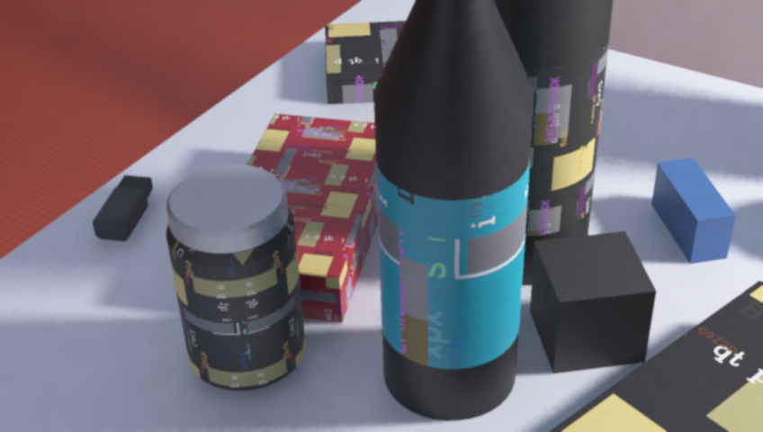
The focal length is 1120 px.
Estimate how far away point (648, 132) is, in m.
0.837
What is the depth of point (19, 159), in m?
2.083
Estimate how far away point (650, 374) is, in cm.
59.0
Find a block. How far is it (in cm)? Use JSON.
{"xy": [591, 301], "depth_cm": 61.0}
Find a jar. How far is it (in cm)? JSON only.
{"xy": [237, 276], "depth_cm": 57.8}
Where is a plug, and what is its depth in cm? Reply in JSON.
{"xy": [123, 209], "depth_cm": 74.9}
